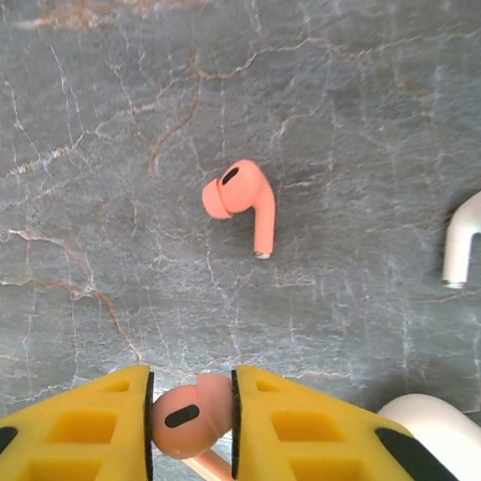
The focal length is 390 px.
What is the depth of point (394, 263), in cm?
12.8
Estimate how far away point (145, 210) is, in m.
0.144
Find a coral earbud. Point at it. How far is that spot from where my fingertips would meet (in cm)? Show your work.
Where the fingertips would meet: pixel (196, 384), depth: about 9.3 cm
Coral earbud: pixel (191, 416), depth: about 8.4 cm
Ahead = object depth - fingertip depth = 8.4 - 9.3 = -0.9 cm
Right of the fingertips: about -0.1 cm
Down from the fingertips: about 0.3 cm
Straight-line distance = sqrt(ahead^2 + right^2 + down^2) = sqrt((-0.9)^2 + (-0.1)^2 + 0.3^2) = 1.0 cm
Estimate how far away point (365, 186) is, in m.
0.128
